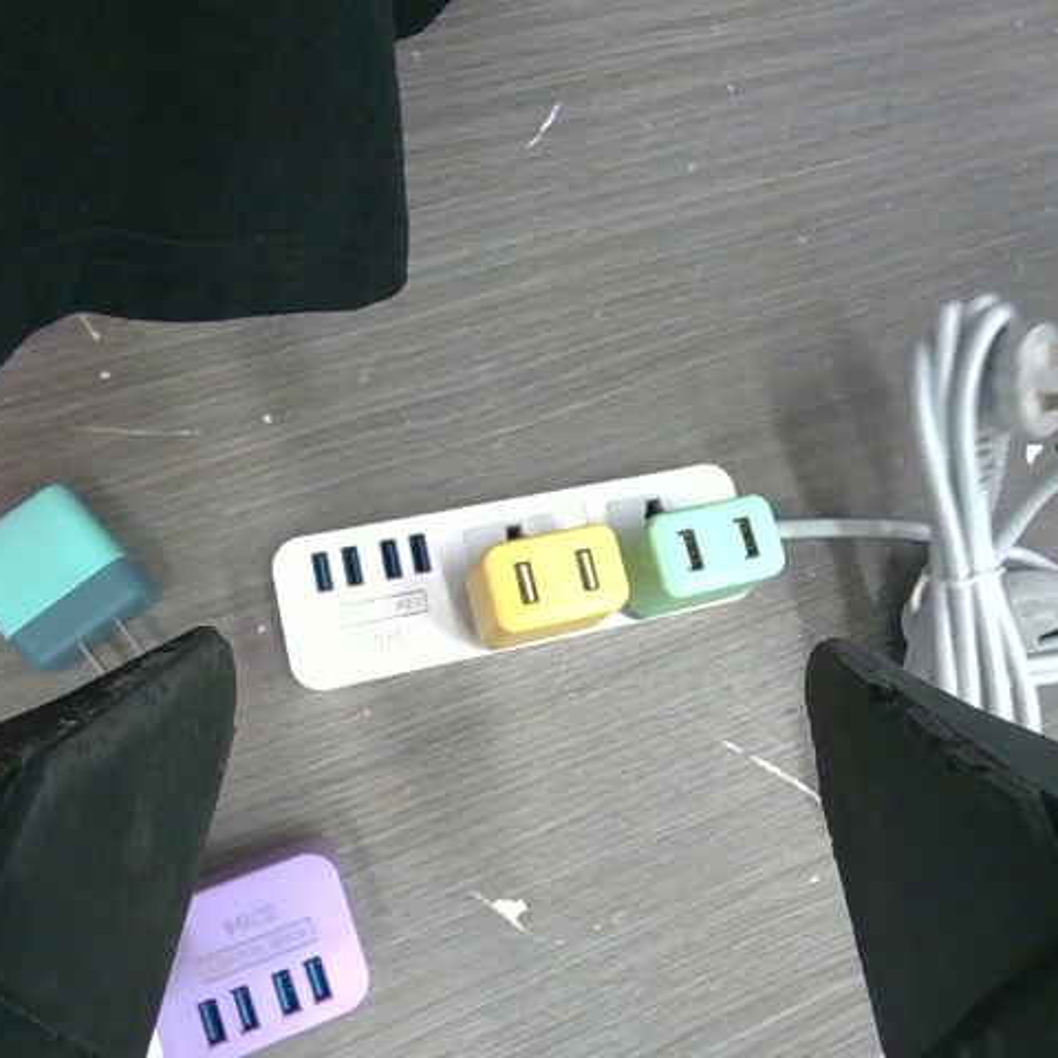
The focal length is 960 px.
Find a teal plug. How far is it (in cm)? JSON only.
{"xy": [706, 552], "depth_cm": 27.6}
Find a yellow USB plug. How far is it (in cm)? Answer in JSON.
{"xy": [549, 585], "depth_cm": 26.5}
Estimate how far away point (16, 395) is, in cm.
31.6
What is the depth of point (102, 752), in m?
0.102
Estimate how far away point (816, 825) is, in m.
0.351
